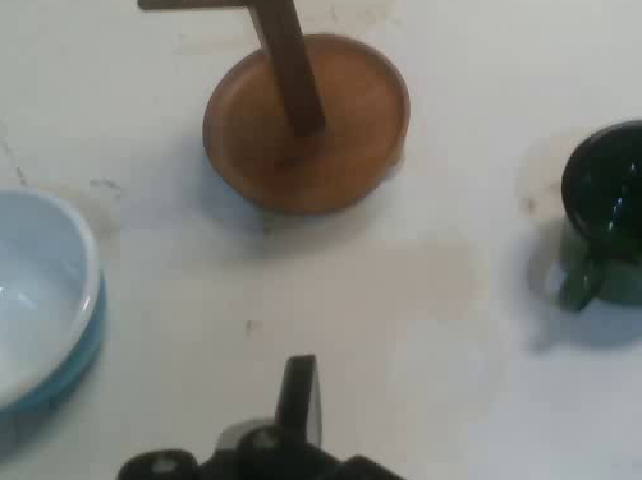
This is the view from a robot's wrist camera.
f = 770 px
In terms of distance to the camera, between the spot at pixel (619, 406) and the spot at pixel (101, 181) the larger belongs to the spot at pixel (101, 181).
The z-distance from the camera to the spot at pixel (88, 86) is 603 mm.
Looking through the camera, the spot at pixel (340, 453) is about 452 mm away.
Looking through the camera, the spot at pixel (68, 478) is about 468 mm away.
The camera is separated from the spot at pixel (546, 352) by 461 mm.
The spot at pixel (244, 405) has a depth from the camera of 473 mm.
